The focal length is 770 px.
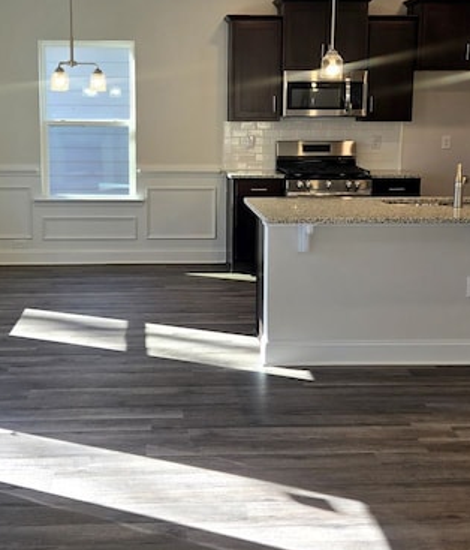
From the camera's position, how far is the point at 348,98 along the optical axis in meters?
6.94

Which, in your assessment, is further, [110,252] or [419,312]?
[110,252]

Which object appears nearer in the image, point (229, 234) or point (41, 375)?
point (41, 375)

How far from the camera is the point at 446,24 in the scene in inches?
272

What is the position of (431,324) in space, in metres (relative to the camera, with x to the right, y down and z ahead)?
(1.15, 0.29, 4.64)

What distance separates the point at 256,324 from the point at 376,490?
2300mm

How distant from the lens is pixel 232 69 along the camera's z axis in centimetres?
693

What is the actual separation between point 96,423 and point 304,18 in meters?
4.53

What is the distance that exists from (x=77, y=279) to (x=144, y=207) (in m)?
1.09

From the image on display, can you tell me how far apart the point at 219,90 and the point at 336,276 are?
3.30 meters

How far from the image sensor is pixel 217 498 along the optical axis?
299 cm

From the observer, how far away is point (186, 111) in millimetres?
7229

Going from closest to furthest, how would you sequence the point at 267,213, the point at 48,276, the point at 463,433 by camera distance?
the point at 463,433 < the point at 267,213 < the point at 48,276

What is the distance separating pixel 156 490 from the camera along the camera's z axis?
302cm

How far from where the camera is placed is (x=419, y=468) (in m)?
3.29

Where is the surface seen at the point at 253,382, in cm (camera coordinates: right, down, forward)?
(10, 58, 424)

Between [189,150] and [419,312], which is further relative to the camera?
[189,150]

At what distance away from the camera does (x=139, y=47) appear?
7070 mm

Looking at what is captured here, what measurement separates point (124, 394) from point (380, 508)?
156 centimetres

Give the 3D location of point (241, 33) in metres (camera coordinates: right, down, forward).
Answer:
(0.06, -2.17, 6.86)

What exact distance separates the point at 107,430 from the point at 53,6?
479 centimetres

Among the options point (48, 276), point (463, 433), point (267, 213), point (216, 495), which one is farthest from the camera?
point (48, 276)

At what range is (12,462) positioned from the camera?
3.21m
